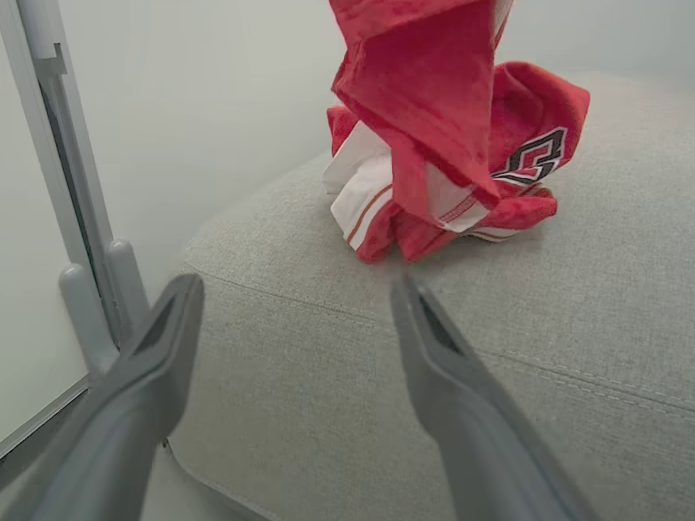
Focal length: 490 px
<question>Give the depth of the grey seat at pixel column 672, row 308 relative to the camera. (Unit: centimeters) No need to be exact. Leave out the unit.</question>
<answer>30</answer>
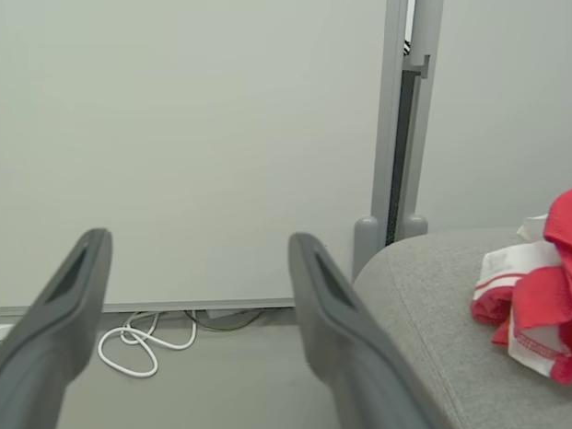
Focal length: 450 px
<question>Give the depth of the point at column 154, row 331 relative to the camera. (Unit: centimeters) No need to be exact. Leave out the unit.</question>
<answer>89</answer>
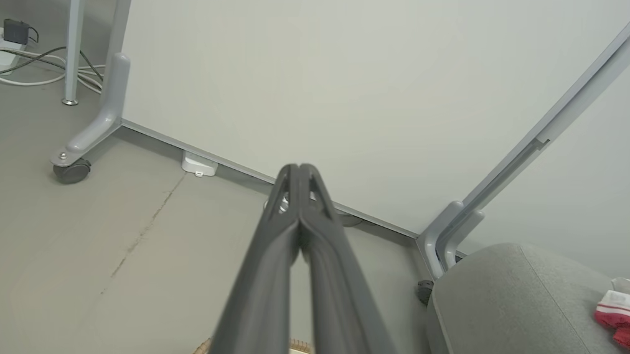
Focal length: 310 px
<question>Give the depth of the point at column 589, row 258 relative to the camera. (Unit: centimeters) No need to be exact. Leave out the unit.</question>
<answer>103</answer>
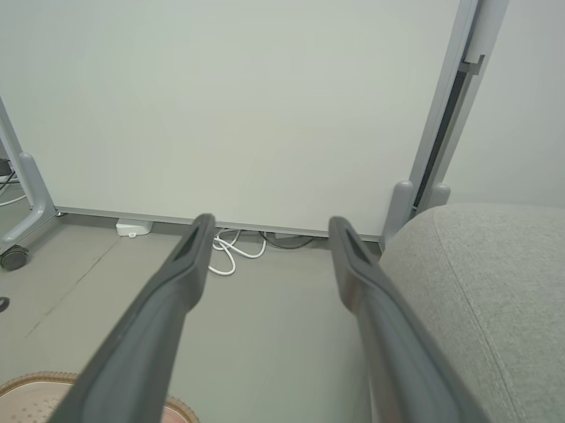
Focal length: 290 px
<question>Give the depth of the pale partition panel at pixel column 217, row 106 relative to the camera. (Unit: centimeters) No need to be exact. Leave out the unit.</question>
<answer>60</answer>
